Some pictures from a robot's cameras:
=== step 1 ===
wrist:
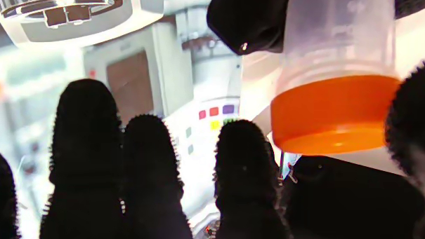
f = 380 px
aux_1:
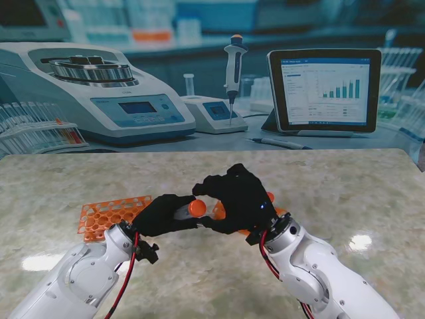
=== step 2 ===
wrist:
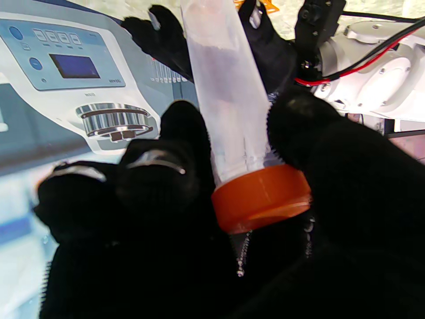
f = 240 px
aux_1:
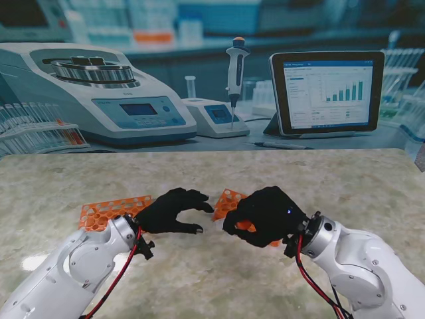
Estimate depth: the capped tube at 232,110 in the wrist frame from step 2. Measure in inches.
About 4.0 inches

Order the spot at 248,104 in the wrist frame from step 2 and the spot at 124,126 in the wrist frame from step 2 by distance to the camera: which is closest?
The spot at 248,104 in the wrist frame from step 2

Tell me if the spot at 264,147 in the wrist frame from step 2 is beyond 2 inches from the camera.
Yes

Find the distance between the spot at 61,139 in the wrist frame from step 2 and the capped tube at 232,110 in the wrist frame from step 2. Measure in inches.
About 25.6 inches

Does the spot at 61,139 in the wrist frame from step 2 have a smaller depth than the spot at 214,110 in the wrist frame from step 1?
Yes

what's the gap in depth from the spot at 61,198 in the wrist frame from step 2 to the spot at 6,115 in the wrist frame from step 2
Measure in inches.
About 17.2 inches

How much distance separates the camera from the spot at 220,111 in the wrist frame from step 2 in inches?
About 4.1 inches

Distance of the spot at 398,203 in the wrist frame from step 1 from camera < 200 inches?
Yes

